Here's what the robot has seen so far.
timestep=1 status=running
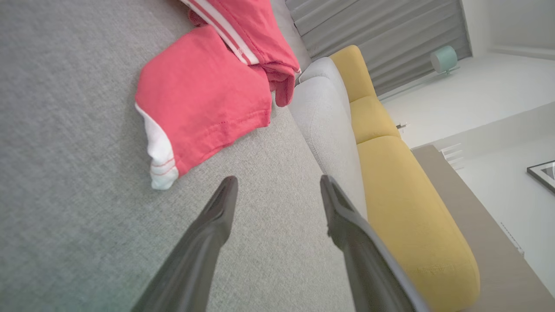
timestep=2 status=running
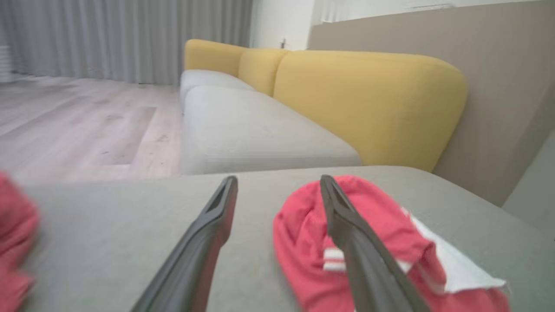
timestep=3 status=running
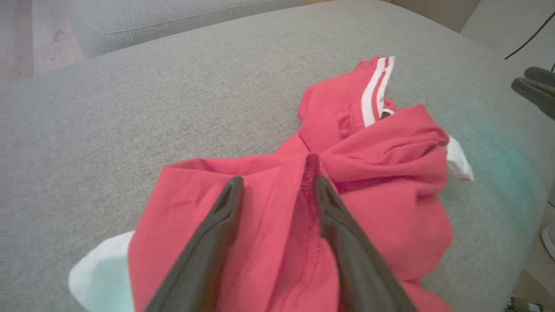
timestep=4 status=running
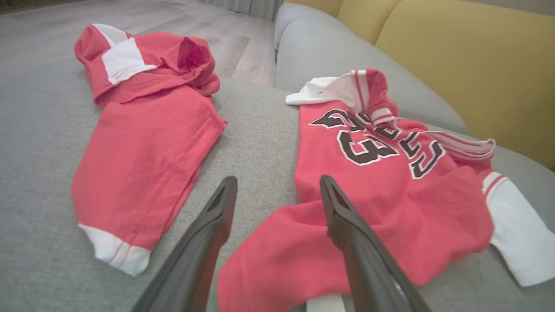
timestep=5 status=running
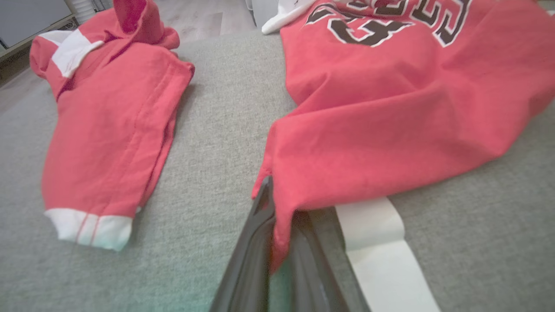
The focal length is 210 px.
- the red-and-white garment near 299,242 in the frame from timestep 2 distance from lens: 20.0 cm.
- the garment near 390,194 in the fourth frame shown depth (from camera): 17.4 cm.
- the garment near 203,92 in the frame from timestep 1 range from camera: 14.6 cm.
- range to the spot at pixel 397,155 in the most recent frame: 9.4 cm.
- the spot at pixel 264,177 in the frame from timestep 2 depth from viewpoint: 38.9 cm.
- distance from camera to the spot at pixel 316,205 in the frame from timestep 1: 31.2 cm.
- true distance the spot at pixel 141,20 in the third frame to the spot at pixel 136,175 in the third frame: 40.0 cm.
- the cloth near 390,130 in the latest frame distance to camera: 9.3 cm.
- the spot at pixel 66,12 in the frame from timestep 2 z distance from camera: 239.7 cm.
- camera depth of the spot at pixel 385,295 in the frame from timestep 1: 5.4 cm.
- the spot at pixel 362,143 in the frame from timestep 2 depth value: 78.8 cm.
